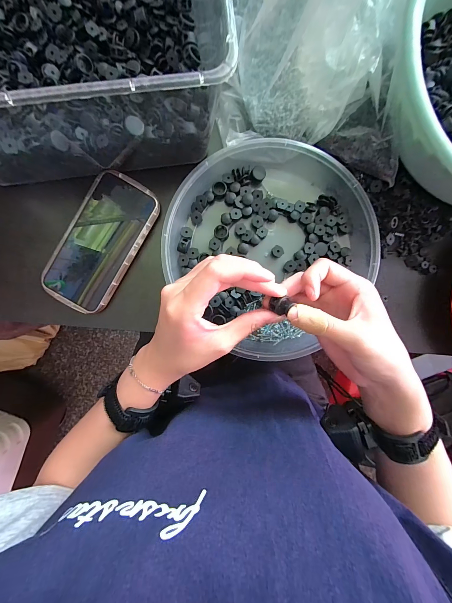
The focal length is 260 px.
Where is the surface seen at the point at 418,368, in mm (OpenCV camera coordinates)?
(448, 156, 605)

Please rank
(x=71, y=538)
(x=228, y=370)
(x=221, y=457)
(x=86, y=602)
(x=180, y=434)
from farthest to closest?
(x=228, y=370) → (x=180, y=434) → (x=221, y=457) → (x=71, y=538) → (x=86, y=602)

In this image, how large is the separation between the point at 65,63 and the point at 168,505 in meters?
0.41

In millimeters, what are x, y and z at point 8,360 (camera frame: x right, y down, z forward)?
(-767, 209, 916)

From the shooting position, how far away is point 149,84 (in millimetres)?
167

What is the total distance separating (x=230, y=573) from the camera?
0.14m

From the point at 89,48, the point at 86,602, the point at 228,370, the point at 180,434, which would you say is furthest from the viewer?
the point at 228,370

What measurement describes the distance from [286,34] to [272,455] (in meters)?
0.43

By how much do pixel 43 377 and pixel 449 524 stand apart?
122.6 centimetres

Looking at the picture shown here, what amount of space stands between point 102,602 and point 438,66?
0.51 m

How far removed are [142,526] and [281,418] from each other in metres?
0.14

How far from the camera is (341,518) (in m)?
0.16

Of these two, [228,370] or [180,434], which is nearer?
[180,434]

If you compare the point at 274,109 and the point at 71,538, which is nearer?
the point at 71,538

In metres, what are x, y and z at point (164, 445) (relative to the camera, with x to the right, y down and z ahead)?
(-0.050, 0.115, 0.208)

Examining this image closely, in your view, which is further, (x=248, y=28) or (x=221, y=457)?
(x=248, y=28)

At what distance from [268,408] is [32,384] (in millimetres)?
1099

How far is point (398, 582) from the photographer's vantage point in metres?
0.14

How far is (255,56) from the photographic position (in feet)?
0.94

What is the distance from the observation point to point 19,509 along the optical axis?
23.9 centimetres

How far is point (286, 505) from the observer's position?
0.538 feet

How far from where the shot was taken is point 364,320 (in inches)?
8.35

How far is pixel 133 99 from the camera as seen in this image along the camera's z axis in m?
0.29
